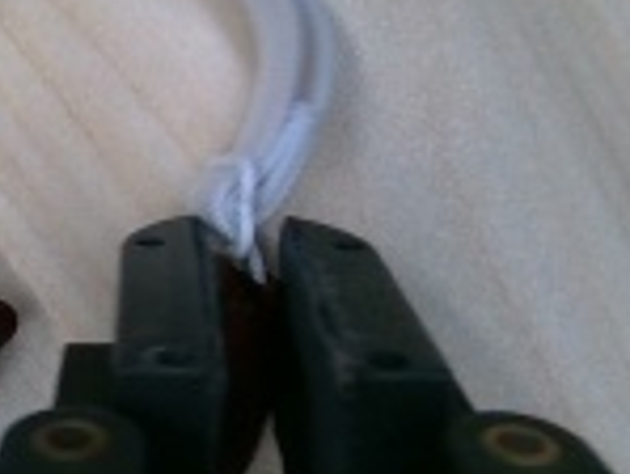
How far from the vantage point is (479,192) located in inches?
4.78

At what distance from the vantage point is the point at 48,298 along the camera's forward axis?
10.9 cm

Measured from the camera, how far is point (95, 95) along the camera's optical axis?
11.1cm

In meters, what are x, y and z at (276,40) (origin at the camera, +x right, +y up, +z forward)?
(-0.005, 0.024, 0.113)

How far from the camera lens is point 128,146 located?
112 mm

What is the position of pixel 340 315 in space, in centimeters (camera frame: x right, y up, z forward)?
(0.2, -0.7, 8.0)

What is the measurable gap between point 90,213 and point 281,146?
25 mm

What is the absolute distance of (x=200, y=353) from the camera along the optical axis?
7.3 centimetres

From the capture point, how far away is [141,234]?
0.349ft

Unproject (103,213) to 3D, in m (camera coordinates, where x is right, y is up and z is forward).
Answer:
(-0.026, 0.003, 0.111)

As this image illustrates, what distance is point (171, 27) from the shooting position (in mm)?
113

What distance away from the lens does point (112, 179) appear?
0.111m

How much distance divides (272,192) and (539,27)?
0.045m

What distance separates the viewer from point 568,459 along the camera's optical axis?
70 mm

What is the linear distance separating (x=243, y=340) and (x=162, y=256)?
1.1cm
